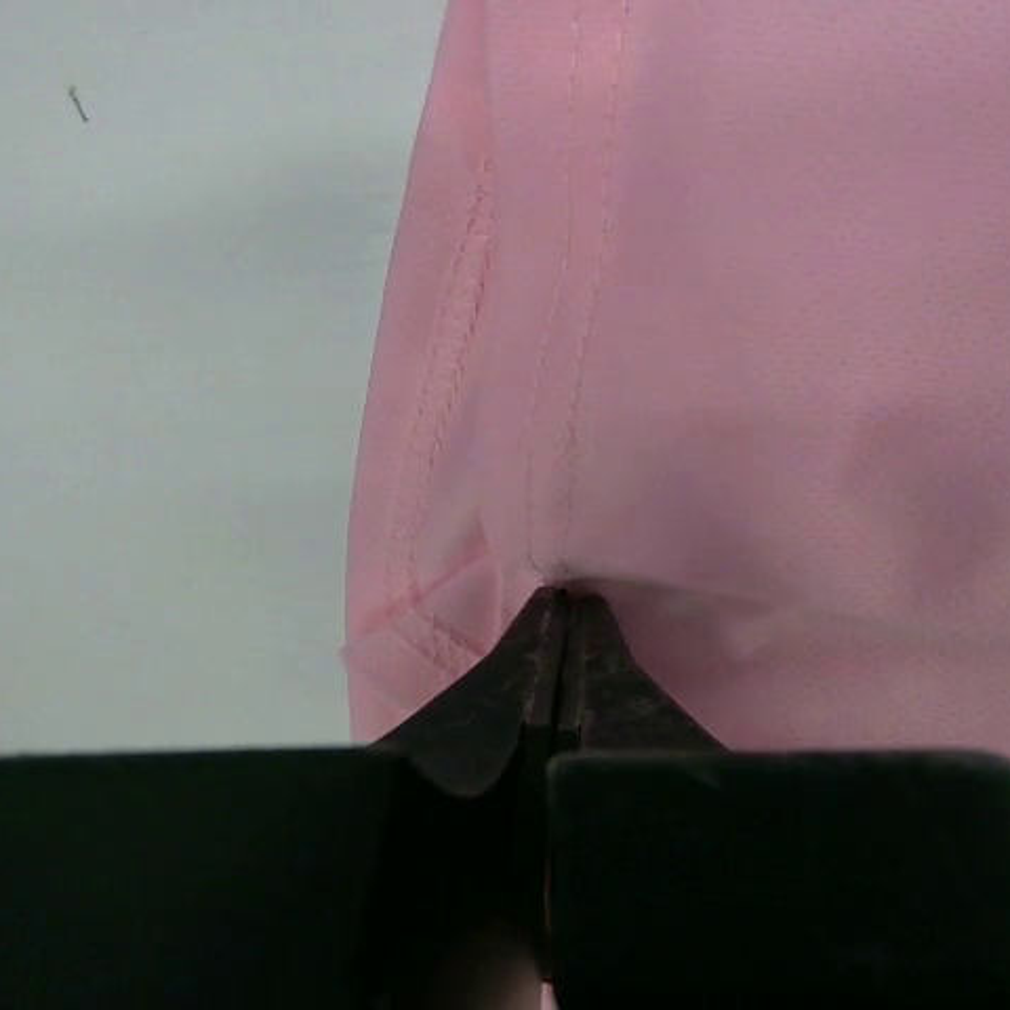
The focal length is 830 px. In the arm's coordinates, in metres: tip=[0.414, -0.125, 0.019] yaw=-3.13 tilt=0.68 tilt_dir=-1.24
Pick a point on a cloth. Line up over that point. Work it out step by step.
Cloth: pixel (827, 331)
Going straight down, the gripper lands at: (575, 606)
Error right in the image ≈ 0.042 m
Error up in the image ≈ 0.049 m
Image right, in the arm's axes = (cos(yaw), sin(yaw)) = (cos(-3.13), sin(-3.13)) = (-1.000, -0.012)
Image up, in the arm's axes = (-sin(yaw), cos(yaw)) = (0.012, -1.000)
Move = error right × image right + error up × image up = 0.042 × (-1.000, -0.012) + 0.049 × (0.012, -1.000) = (-0.041, -0.050) m
Target = tip + move = (0.414, -0.125) + (-0.041, -0.050) = (0.373, -0.175) m
Distance to move = √((-0.041)² + (-0.050)²) = 0.065 m
Already lined up (within 0.02 m)? 0.065 ≥ 0.02, so no
